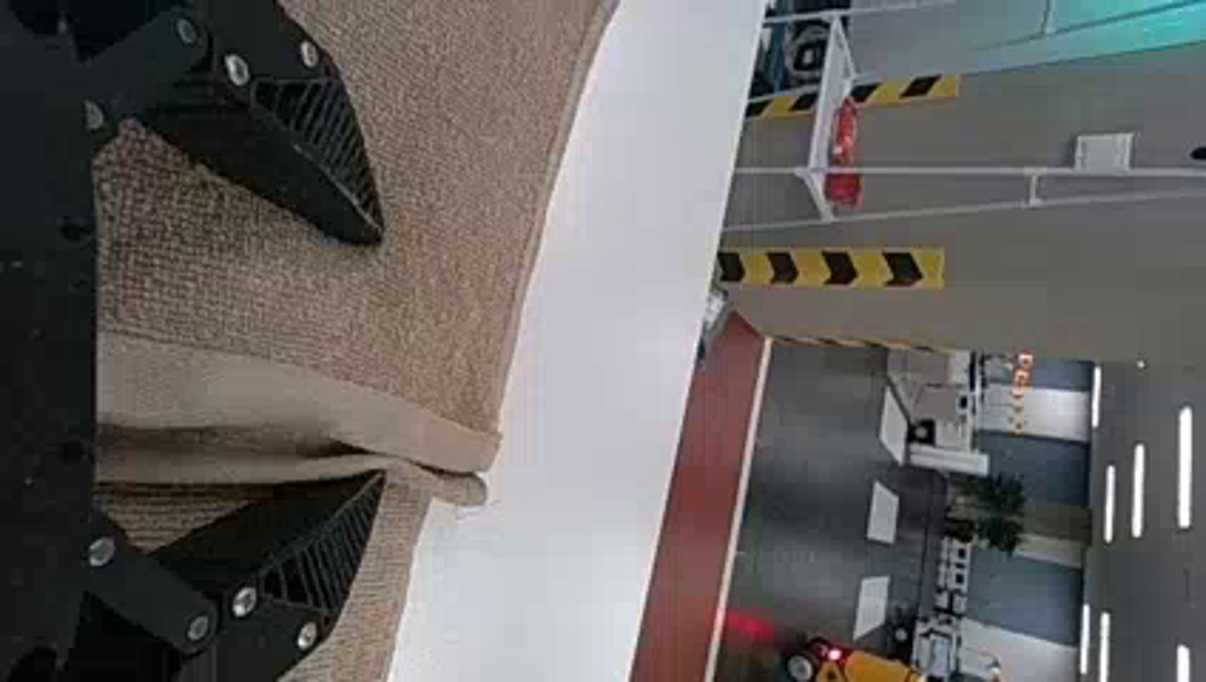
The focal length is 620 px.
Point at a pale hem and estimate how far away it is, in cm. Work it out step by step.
Position in the image: (271, 390)
Edge pixels: (290, 438), (302, 368)
Span in pixels = √((302 − 290)² + (438 − 368)²) = 71 px
Real span ≈ 1.9 cm
Distance from the camera = focal length × real span / span in pixels = 620 × 1.9 / 71 = 16.6 cm
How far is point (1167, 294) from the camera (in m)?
1.631
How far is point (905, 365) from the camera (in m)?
6.220
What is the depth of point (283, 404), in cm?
15.4
